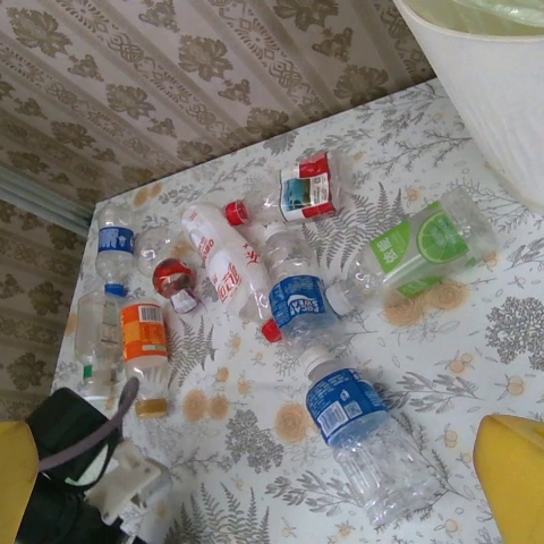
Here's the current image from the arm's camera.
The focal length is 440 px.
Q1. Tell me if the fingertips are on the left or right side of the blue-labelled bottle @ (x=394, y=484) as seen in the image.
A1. Left.

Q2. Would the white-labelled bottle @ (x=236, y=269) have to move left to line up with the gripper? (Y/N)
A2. N.

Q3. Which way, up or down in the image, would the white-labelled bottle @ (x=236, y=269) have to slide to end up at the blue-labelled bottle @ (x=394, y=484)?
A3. Down.

